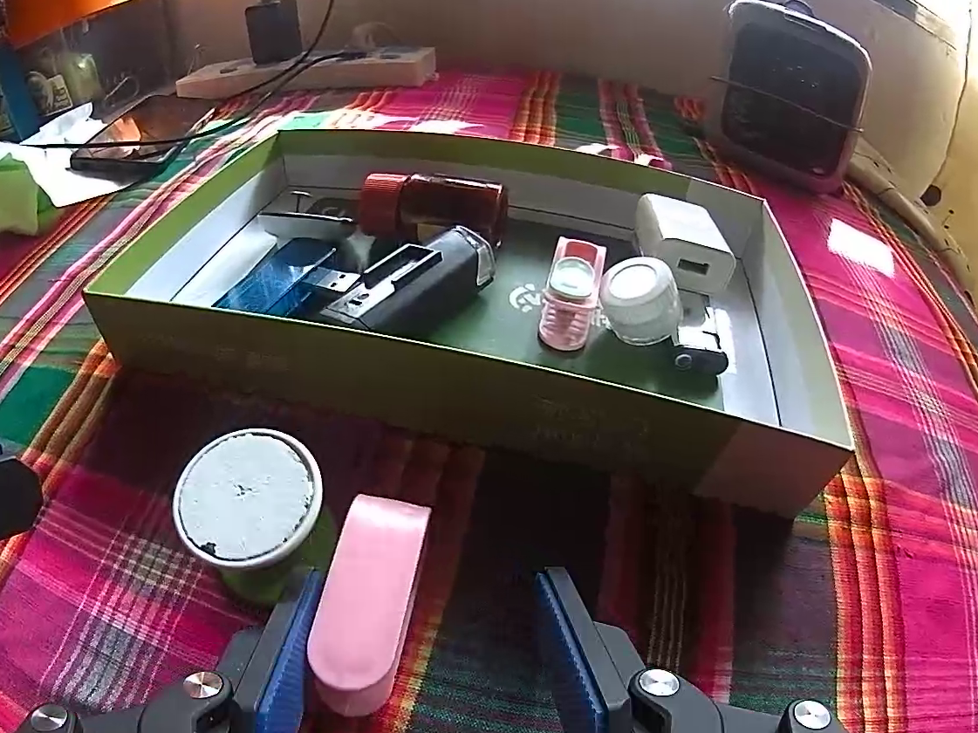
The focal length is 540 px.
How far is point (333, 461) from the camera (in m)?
0.154
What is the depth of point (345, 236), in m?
0.205
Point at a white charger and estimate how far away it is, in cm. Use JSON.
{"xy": [677, 232], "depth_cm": 16.9}
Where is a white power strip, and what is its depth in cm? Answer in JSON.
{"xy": [395, 63], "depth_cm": 37.8}
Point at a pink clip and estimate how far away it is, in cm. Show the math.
Location: (372, 583)
Endpoints: (322, 595), (409, 617)
Size in pixels = √((409 − 322)² + (617 − 595)²) = 90 px
Physical size ≈ 1.8 cm
Depth = focal length × physical size / size in pixels = 540 × 1.8 / 90 = 10.8 cm
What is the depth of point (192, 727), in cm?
6.6
